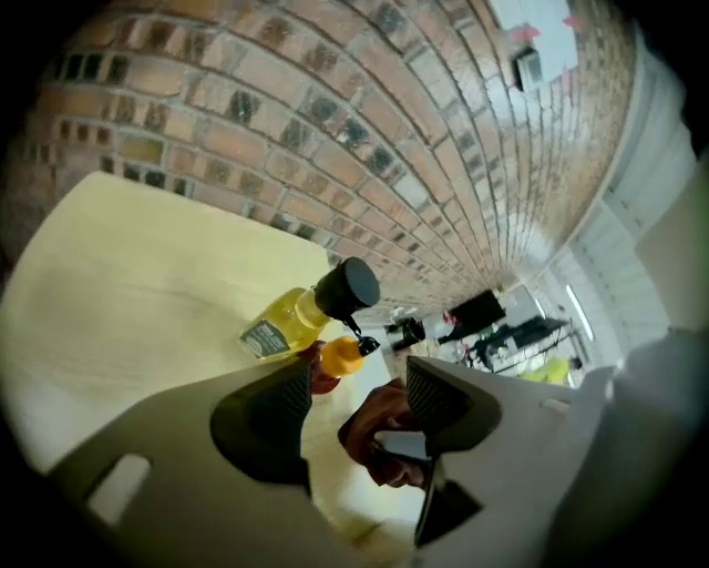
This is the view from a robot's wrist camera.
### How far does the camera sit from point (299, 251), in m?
The camera sees point (299, 251) at a depth of 0.384m.

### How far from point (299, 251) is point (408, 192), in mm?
The distance separating point (408, 192) and point (299, 251) is roughly 306mm.

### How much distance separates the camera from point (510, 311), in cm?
Along the camera's viewing axis, point (510, 311) is 218.3cm out.

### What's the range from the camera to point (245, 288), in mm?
The distance between the lens and point (245, 288) is 246mm.

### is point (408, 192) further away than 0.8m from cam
Nope

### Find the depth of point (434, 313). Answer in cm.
The range from the camera to point (434, 313) is 176.2cm.

